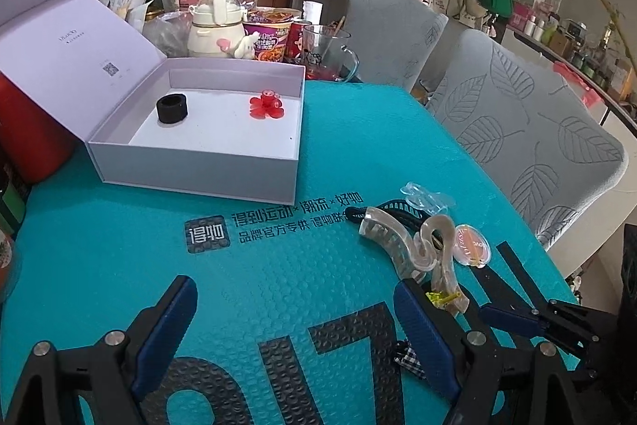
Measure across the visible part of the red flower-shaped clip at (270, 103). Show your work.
True span ≈ 4.4 cm
Endpoints: (250, 105), (282, 103)
Span in pixels = √((282 - 250)² + (105 - 103)²) = 32 px
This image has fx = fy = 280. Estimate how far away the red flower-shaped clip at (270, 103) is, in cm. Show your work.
Depth = focal length × true span / span in pixels = 280 × 4.4 / 32 = 38.5 cm
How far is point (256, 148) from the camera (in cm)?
32.8
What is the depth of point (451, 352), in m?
0.064
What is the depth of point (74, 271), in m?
0.196
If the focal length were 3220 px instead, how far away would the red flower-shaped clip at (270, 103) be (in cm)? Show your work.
Depth = focal length × true span / span in pixels = 3220 × 4.4 / 32 = 442.8 cm
